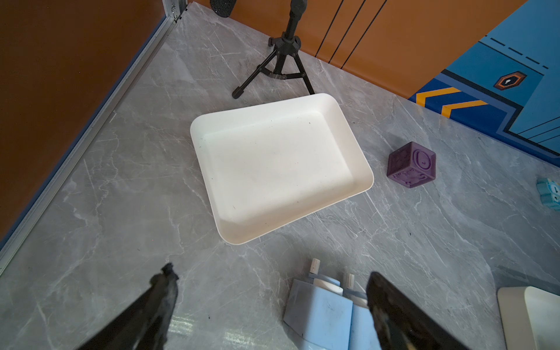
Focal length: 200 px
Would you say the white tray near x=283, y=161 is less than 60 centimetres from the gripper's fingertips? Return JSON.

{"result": true}

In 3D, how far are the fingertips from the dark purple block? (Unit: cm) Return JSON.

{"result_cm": 36.6}

